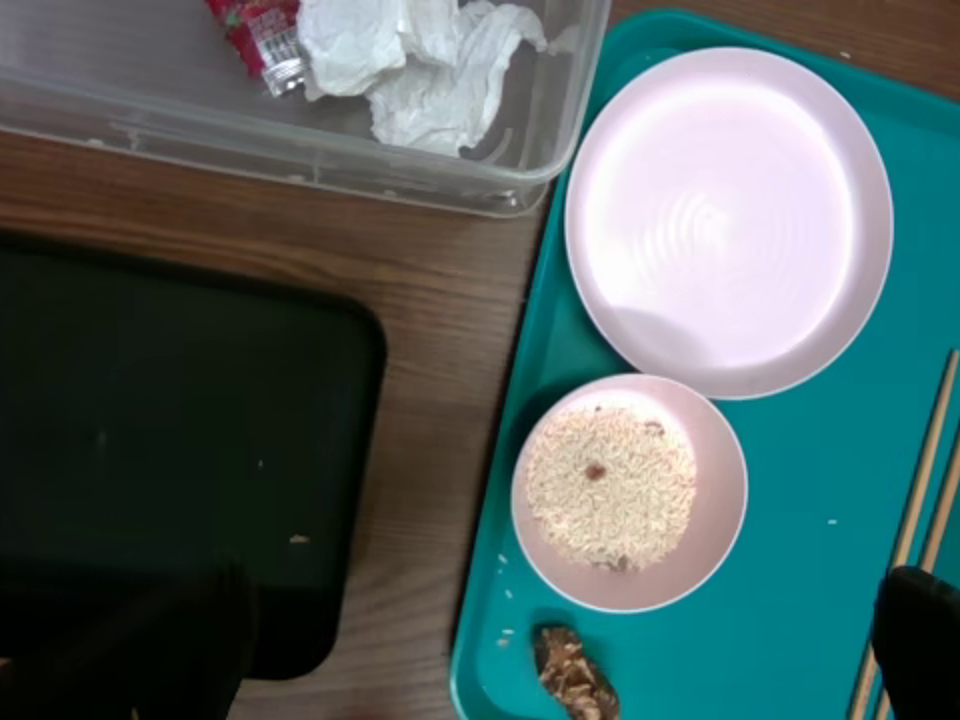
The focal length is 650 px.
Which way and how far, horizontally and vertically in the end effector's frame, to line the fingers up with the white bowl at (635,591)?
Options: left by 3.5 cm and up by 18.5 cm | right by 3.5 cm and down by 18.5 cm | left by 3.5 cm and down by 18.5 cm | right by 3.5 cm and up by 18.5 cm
right by 3.5 cm and down by 18.5 cm
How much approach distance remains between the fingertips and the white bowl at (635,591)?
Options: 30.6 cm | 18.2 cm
18.2 cm
